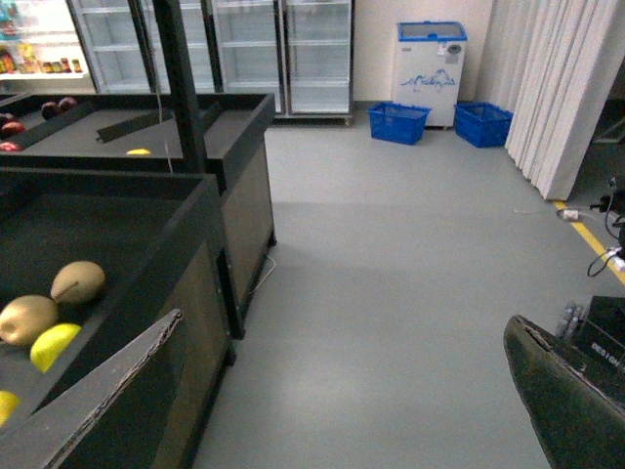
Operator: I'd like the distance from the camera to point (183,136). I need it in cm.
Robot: 96.1 centimeters
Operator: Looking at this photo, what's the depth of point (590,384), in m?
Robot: 0.072 meters
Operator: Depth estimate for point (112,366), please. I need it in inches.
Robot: 3.0 inches
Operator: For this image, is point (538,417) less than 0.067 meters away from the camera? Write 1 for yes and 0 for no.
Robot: 0
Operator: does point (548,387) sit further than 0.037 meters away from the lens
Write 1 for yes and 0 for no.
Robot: 1
